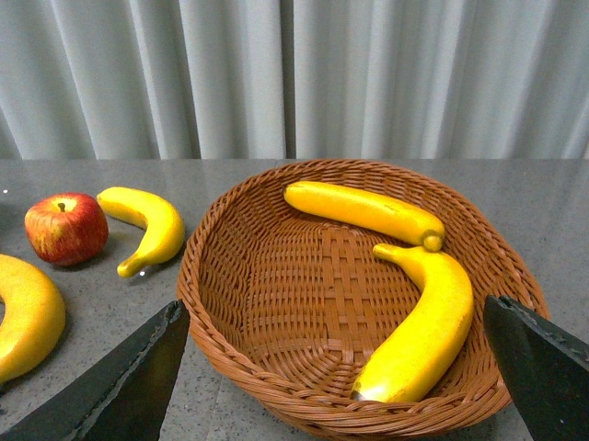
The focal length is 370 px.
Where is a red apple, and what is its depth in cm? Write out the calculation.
Pixel: (66, 227)
Edge pixels: (51, 196), (83, 261)
Size in the image = √((83 − 51)² + (261 − 196)²) = 72 px
Actual size ≈ 7.4 cm
Distance = focal length × actual size ÷ size in the image = 370 × 7.4 ÷ 72 = 38.0 cm
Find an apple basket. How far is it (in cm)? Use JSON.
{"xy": [289, 298], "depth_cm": 32.3}
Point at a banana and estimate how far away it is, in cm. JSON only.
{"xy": [409, 362], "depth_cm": 21.8}
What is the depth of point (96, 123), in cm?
64.3
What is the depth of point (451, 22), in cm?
55.4
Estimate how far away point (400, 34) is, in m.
0.580
